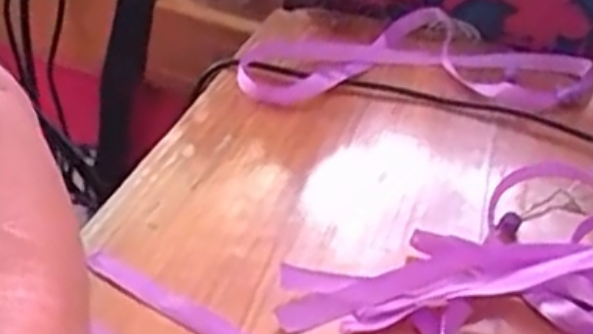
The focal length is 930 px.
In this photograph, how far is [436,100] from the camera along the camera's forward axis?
0.469 meters

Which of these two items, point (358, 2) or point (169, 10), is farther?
point (169, 10)

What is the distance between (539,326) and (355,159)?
0.415ft

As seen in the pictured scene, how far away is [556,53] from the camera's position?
530 mm

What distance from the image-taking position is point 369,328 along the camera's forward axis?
30.7 cm

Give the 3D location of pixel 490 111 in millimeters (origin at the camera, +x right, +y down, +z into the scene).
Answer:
(98, -28, 463)

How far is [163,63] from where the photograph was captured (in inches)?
24.96

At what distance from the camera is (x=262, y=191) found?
0.387m

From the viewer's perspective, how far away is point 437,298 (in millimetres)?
318

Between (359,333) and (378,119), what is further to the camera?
(378,119)

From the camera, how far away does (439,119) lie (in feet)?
1.485

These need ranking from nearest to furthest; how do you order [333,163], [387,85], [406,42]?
1. [333,163]
2. [387,85]
3. [406,42]

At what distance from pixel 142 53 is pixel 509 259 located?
37.3 cm

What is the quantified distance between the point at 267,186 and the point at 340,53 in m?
0.133

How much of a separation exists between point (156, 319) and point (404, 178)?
14.7 centimetres

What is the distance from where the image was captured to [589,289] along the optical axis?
0.319 meters

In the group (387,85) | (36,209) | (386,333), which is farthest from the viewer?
(387,85)

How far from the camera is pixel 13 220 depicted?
0.800 feet

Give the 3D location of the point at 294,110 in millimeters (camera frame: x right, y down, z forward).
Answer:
(-1, -27, 443)

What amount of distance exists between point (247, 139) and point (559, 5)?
228 millimetres

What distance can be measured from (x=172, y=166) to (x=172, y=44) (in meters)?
0.252

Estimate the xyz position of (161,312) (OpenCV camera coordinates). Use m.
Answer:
(-0.044, 0.048, 0.306)

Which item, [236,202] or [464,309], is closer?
[464,309]
